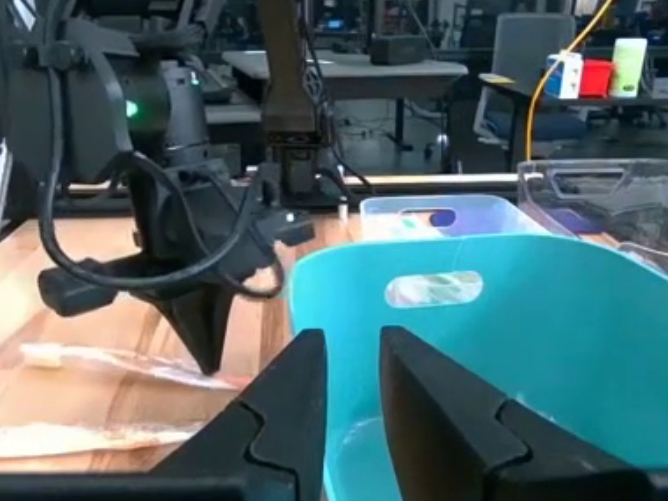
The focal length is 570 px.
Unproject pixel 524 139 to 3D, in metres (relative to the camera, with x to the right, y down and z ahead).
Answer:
(0.802, -0.469, 2.453)

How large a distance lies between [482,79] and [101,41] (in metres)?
2.844

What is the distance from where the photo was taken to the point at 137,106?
0.290 metres

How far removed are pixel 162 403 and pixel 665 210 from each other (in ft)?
1.904

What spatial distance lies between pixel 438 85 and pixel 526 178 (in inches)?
26.04

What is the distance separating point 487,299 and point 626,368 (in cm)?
8.2

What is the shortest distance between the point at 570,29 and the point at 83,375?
330.2cm

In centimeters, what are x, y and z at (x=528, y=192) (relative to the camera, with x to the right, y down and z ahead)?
(19.1, -5.7, 57.3)

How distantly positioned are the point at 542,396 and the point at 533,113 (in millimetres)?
2212

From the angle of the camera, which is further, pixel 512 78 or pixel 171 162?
pixel 512 78

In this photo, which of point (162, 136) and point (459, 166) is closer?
point (162, 136)

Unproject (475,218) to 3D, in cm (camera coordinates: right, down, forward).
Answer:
(13.7, -3.1, 56.4)

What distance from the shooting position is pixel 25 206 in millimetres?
711

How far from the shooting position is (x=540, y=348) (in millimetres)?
358

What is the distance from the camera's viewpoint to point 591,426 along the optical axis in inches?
13.13

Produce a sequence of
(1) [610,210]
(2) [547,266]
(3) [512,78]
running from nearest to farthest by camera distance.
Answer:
1. (2) [547,266]
2. (1) [610,210]
3. (3) [512,78]

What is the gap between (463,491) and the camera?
6.6cm

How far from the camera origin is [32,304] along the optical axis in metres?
0.501

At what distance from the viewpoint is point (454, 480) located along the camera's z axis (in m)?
0.068

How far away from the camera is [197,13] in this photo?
1.027ft

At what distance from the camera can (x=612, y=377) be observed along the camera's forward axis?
320 millimetres

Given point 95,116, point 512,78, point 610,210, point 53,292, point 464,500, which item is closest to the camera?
point 464,500

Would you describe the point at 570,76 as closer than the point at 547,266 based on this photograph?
No
